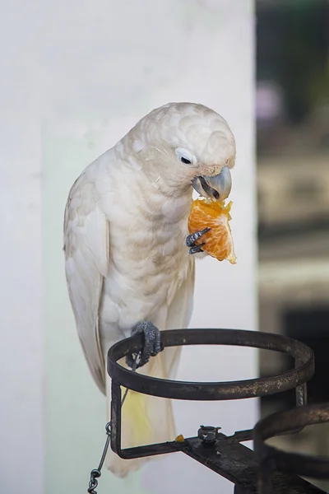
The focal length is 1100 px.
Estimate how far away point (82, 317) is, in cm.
99.1
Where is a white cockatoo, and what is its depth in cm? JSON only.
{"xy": [143, 251], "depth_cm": 92.2}
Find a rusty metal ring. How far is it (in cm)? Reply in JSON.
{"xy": [215, 387], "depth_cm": 69.9}
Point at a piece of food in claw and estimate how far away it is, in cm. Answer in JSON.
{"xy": [216, 226], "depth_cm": 84.8}
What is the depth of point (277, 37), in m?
1.330
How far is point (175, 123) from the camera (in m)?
0.841
